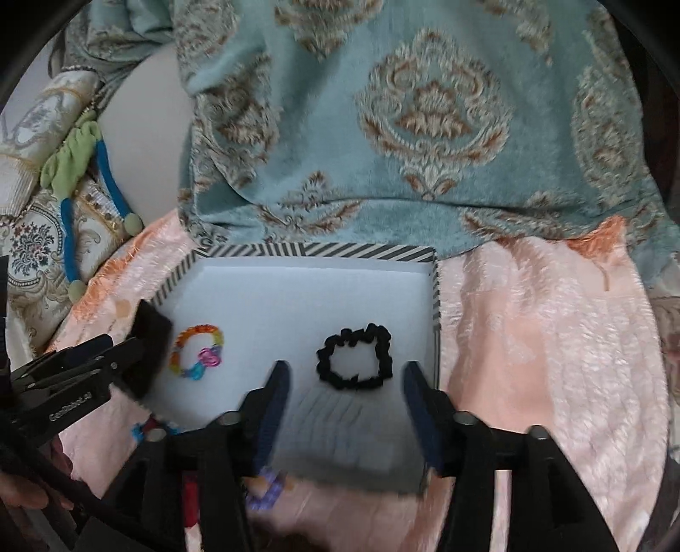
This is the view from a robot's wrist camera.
direct distance the black scrunchie at x=354, y=358–point x=298, y=90:
36.9 centimeters.
point x=327, y=352 camera range:
21.9 centimeters.
Euclidean distance point x=211, y=176 to point x=538, y=393:
54.3 centimeters.
